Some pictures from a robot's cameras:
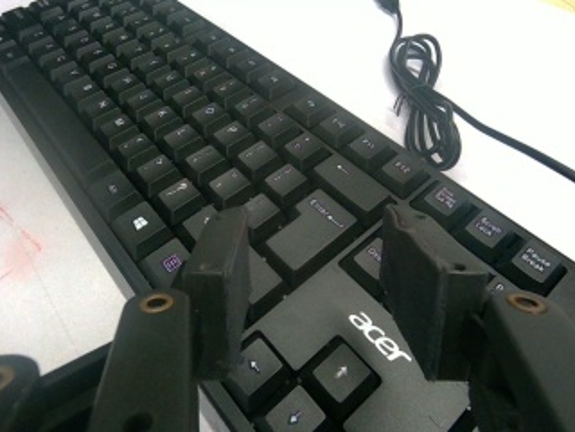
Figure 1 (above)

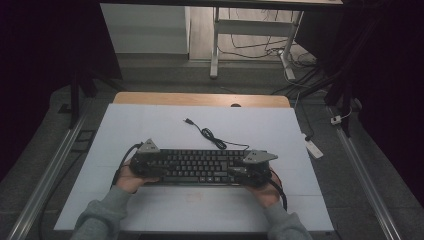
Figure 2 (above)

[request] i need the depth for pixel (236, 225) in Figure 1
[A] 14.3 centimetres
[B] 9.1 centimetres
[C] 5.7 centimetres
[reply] B
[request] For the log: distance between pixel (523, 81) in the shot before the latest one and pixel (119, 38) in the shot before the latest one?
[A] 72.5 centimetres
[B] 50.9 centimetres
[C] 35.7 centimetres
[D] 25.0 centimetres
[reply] D
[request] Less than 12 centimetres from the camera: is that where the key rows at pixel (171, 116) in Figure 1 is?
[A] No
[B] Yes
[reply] A
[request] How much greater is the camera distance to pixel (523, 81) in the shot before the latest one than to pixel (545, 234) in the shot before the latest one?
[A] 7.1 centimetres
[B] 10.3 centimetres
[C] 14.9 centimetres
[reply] A
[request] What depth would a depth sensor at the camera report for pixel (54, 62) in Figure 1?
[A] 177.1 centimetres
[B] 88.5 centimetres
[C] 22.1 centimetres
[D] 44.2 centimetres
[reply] C
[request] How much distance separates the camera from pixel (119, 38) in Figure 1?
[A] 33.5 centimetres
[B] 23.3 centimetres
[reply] B
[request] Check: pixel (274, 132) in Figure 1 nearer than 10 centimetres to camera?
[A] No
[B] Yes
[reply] A
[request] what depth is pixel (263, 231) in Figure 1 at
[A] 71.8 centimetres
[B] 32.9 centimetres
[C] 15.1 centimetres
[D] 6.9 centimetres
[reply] C
